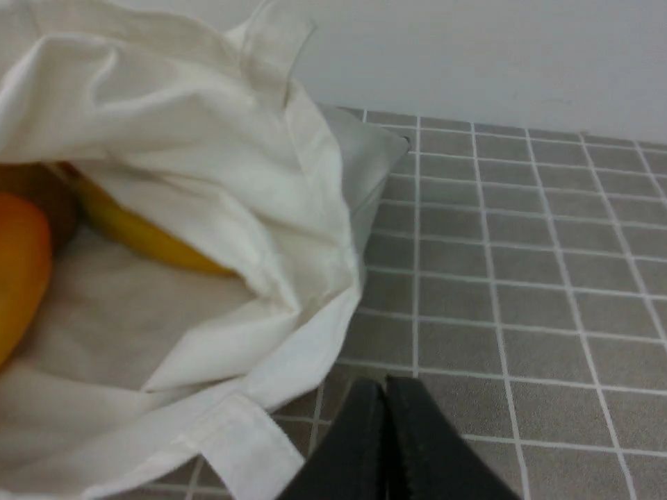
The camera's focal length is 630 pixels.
| pixel column 661, row 26 distance from lens | 53.0 centimetres. |
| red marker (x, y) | Not visible. |
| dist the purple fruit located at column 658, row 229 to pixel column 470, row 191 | Not found. |
| bag (x, y) | column 199, row 160 |
